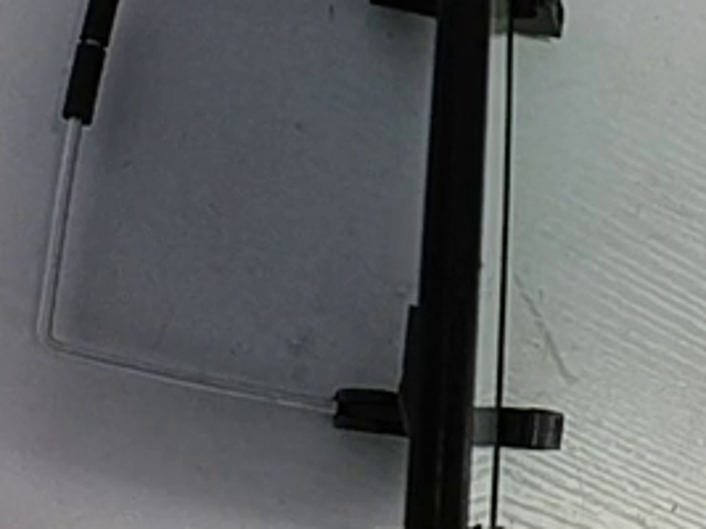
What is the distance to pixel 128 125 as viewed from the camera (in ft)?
1.02

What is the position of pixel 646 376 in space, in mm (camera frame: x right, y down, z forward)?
(104, 43, 311)

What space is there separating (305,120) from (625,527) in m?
0.18

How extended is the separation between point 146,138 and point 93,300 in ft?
0.20

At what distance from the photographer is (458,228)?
0.283 feet

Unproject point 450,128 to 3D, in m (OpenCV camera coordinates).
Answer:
(0.010, -0.013, 0.088)

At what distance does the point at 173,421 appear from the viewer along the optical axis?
0.951ft

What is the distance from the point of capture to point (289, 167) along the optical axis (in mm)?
314

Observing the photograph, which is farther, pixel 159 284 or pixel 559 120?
pixel 559 120

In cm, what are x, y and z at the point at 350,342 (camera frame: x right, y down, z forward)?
(-0.1, 2.6, 30.3)

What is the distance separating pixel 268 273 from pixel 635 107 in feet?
0.51

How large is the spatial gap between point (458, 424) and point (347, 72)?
255 mm

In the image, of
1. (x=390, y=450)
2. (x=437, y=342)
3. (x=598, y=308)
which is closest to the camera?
(x=437, y=342)

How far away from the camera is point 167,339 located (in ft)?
0.97

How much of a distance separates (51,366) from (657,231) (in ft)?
0.73

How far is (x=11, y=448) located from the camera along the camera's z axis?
0.28 metres

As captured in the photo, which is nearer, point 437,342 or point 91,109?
point 437,342

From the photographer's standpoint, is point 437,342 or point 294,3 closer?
point 437,342

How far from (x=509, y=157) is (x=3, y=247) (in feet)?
0.60

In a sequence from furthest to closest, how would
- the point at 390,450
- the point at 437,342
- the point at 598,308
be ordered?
the point at 598,308 → the point at 390,450 → the point at 437,342

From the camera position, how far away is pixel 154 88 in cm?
31.5

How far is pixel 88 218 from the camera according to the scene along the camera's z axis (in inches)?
11.86

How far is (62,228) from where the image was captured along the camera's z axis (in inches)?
11.79
